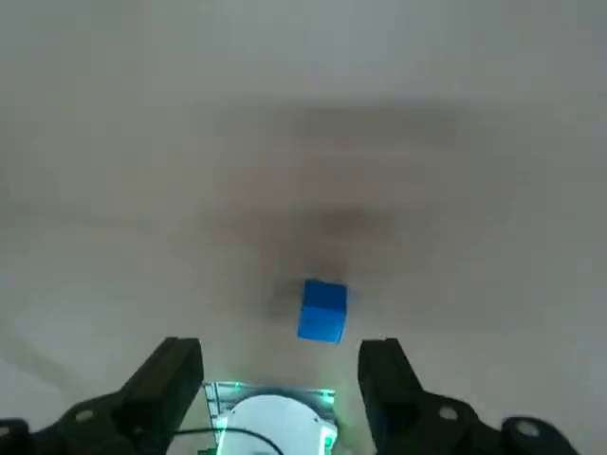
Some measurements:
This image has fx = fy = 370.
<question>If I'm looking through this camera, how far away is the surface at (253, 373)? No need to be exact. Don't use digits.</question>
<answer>Five hundred twenty-four millimetres.</answer>
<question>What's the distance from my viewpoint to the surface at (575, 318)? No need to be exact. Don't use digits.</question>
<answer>Four hundred twenty-five millimetres.</answer>
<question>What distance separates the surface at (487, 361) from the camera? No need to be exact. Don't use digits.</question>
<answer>Four hundred seventy-one millimetres.</answer>
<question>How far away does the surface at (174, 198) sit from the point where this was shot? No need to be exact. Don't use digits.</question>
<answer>Four hundred millimetres.</answer>
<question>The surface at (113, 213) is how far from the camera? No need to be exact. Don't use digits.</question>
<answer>Four hundred sixteen millimetres.</answer>
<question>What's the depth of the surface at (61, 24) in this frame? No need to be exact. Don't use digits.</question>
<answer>Three hundred twenty-five millimetres.</answer>
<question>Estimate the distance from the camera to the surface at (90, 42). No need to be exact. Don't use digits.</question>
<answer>Three hundred thirty millimetres.</answer>
